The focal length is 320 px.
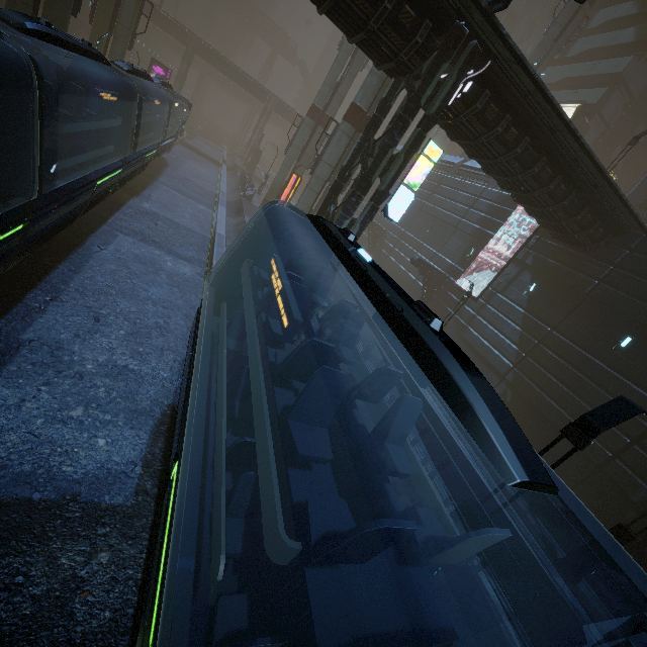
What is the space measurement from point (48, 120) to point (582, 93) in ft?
156

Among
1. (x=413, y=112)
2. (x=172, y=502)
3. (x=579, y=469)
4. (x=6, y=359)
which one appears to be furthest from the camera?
(x=579, y=469)

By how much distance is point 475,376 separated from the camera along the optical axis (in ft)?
8.99

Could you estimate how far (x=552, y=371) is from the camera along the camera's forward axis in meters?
17.0

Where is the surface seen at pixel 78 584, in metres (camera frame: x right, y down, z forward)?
(-3.82, 4.07, 5.04)

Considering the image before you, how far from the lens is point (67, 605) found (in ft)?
15.8

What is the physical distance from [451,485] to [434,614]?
9229mm

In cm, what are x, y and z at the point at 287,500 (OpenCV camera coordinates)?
(-58, 288, 525)

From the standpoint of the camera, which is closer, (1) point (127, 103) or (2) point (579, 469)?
(1) point (127, 103)

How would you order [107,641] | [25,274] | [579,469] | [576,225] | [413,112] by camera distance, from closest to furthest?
[107,641], [25,274], [413,112], [579,469], [576,225]

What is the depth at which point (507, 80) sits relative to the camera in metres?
11.2

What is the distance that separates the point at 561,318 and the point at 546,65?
2871 centimetres

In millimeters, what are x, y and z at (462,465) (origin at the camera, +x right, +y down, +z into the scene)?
(5395, 5512, 12555)

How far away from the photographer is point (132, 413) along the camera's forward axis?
7.89m

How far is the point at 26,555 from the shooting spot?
4988 mm

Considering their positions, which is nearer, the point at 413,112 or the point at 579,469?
the point at 413,112

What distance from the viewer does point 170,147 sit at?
27.3 metres

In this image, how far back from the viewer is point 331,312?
610 centimetres

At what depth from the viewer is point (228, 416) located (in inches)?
218

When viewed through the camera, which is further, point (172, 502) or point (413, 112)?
point (413, 112)

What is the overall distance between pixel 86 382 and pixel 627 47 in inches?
2092

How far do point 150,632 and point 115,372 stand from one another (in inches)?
269

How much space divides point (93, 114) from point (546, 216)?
63.9 ft
